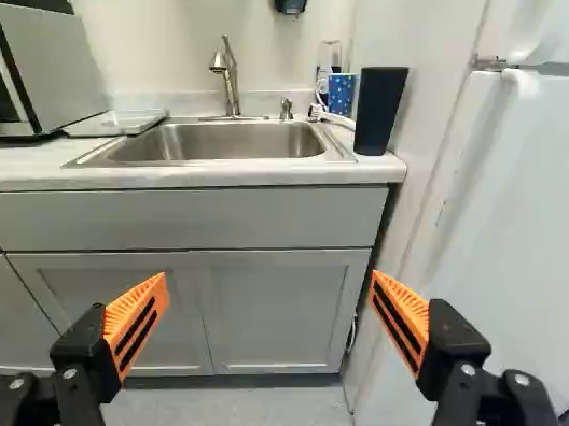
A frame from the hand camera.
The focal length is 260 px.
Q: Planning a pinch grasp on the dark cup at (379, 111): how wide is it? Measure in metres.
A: A gripper closing on the dark cup at (379, 111) needs an opening of about 0.078 metres.
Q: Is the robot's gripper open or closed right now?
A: The gripper is open, with its two orange fingers spread apart.
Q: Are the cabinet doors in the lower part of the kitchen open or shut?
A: They are shut.
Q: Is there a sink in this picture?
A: Yes, a metal sink is set into the countertop.
